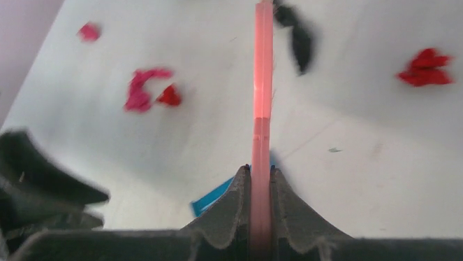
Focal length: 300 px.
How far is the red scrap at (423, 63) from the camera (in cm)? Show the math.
Actual size ~ 3.8 cm
Opposite edges: (423, 50), (425, 85)
Size in pixels = sqrt((425 - 423)**2 + (85 - 50)**2) = 35 px
Depth = focal length * actual size / size in pixels = 300 * 3.8 / 35 = 32.6 cm
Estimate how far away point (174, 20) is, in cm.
52.4
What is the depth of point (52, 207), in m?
0.29
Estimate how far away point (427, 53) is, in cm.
32.0
